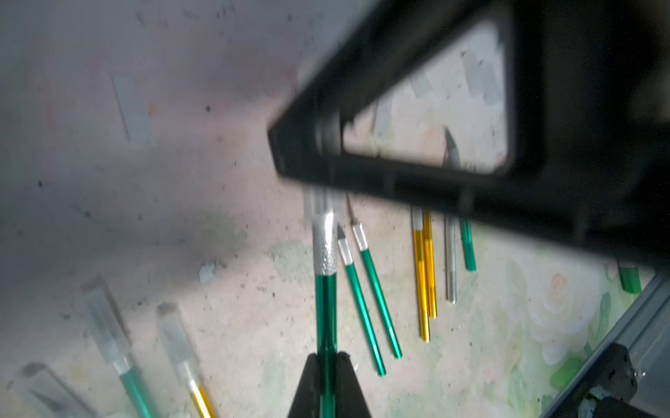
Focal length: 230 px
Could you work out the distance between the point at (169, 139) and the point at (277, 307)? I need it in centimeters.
approx. 12.7 centimeters
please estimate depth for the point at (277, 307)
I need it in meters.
approx. 0.171 meters
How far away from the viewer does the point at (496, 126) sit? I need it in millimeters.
approx. 243 millimeters
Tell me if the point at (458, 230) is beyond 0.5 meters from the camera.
no
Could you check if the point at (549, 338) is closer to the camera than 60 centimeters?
yes
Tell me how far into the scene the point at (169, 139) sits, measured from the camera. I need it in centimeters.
approx. 14.9 centimeters
